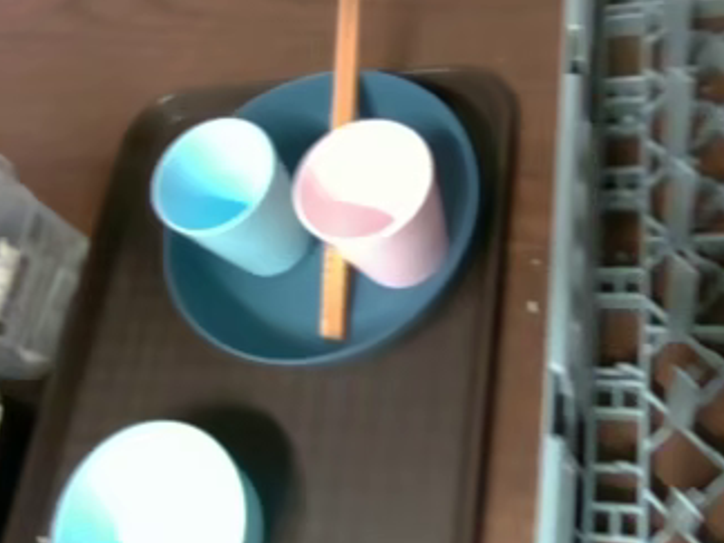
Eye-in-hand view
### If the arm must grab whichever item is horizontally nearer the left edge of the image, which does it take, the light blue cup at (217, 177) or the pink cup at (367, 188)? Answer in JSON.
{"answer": "the light blue cup"}

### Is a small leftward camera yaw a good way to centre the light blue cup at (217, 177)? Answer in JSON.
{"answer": "yes"}

